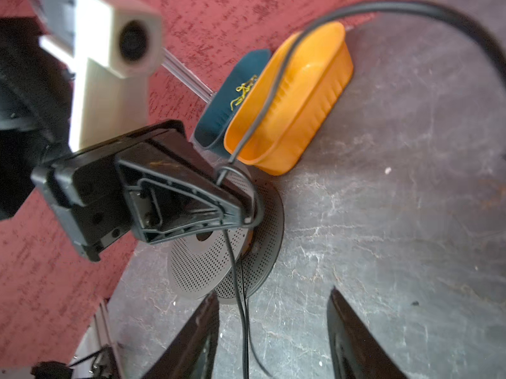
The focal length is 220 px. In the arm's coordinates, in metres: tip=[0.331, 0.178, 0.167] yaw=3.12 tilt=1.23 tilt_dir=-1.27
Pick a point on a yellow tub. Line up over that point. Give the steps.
Yellow tub: pixel (319, 91)
Spot straight below the gripper: (385, 328)
Gap right in the picture ≈ 0.010 m, ignoring height (the point only appears left of the landing spot because of the viewpoint)
Gap up in the picture ≈ 0.266 m
Picture right, in the arm's axes = (cos(yaw), sin(yaw)) = (cos(3.12), sin(3.12)) = (-1.000, 0.022)
Picture up, in the arm's axes = (-sin(yaw), cos(yaw)) = (-0.022, -1.000)
Move = gap right × picture right + gap up × picture up = 0.010 × (-1.000, 0.022) + 0.266 × (-0.022, -1.000) = (-0.016, -0.266) m
Target = tip + move = (0.331, 0.178) + (-0.016, -0.266) = (0.315, -0.088) m
Length of the move = √((-0.016)² + (-0.266)²) = 0.266 m
Lined up to begin with (within 0.02 m)? 0.266 ≥ 0.02, so no
